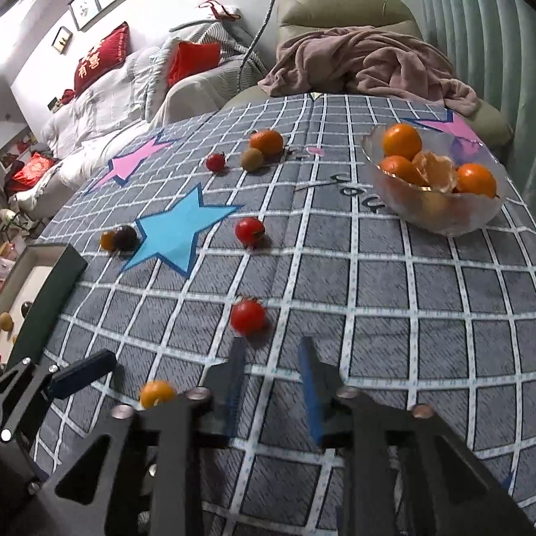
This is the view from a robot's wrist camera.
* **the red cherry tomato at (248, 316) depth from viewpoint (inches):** 5.6
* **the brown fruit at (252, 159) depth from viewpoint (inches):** 9.7
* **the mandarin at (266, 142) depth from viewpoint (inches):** 9.8
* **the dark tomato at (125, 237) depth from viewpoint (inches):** 8.7
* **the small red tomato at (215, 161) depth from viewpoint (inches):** 10.5
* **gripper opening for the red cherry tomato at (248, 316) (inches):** 0.8
